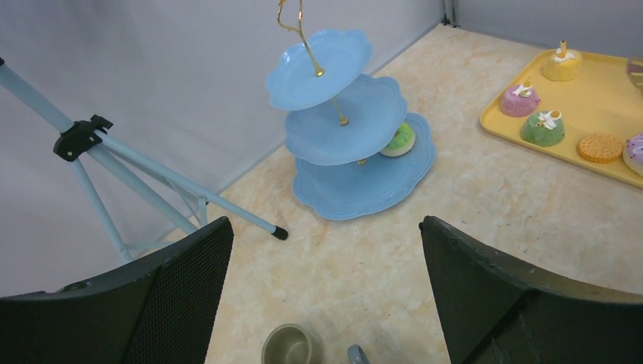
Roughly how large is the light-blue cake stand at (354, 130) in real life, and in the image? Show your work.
True size ≈ 28.3 cm
Edges: (328, 29), (375, 212)
Apparent size = sqrt((375 - 328)^2 + (212 - 29)^2) = 189 px
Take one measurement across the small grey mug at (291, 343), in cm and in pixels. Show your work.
True size ≈ 6.7 cm
Edges: (264, 343), (317, 343)
Apparent size = 317 - 264 = 53 px
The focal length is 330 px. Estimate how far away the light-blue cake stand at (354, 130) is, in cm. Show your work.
Depth = focal length * true size / apparent size = 330 * 28.3 / 189 = 49.4 cm
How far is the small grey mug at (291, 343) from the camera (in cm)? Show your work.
Depth = focal length * true size / apparent size = 330 * 6.7 / 53 = 41.7 cm
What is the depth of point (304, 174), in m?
0.620
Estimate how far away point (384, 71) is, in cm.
74.7
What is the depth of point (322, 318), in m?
0.452
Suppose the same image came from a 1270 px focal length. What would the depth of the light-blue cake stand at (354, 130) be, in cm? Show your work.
Depth = focal length * true size / apparent size = 1270 * 28.3 / 189 = 190.2 cm
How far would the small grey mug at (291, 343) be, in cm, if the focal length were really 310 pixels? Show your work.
Depth = focal length * true size / apparent size = 310 * 6.7 / 53 = 39.2 cm
